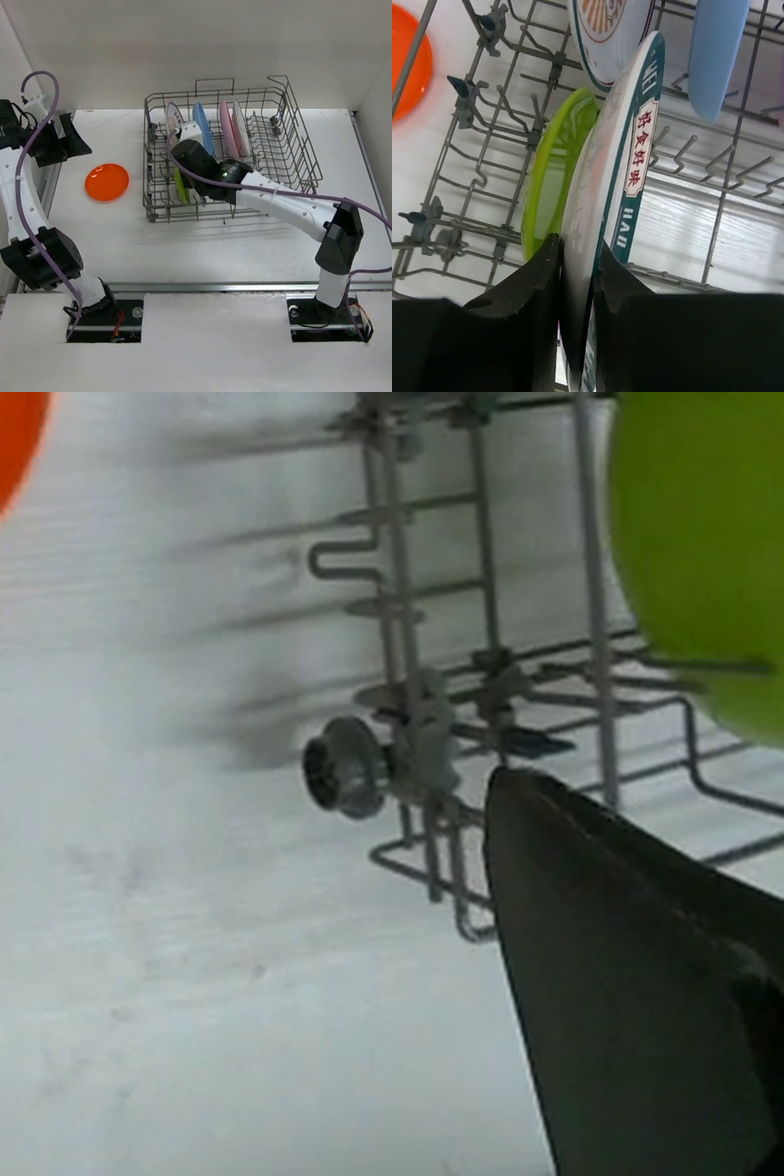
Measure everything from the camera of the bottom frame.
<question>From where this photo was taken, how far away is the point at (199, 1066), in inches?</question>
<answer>18.3 in.</answer>
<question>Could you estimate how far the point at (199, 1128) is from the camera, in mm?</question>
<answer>472 mm.</answer>
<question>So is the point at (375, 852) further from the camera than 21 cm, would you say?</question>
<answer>Yes.</answer>
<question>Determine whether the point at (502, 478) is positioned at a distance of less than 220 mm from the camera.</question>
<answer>No.</answer>
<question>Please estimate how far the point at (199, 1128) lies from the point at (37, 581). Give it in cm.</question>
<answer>20.9 cm.</answer>
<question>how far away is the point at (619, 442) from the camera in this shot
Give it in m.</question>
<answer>0.418 m.</answer>
